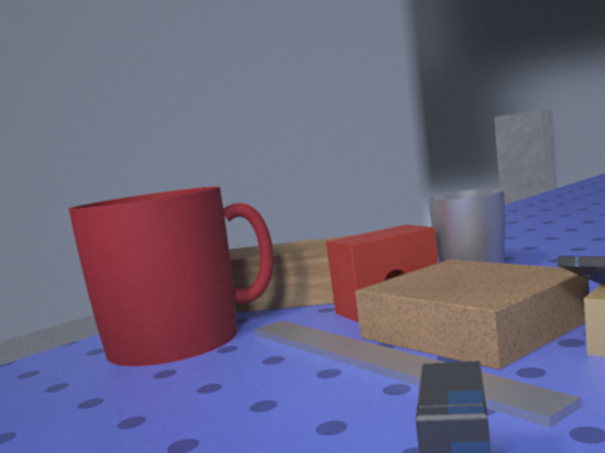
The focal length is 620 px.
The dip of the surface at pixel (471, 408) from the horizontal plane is 1°.
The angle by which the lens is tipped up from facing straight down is 83°.
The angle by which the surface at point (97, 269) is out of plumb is 2°.
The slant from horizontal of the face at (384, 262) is 90°.
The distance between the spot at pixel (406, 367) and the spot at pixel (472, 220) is 6.0 in.
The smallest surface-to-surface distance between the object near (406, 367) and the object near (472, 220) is 4.4 in.
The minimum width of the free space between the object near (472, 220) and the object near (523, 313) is 0.3 in.
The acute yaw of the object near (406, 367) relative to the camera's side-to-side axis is 54°.
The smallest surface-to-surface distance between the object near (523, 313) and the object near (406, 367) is 0.4 in.
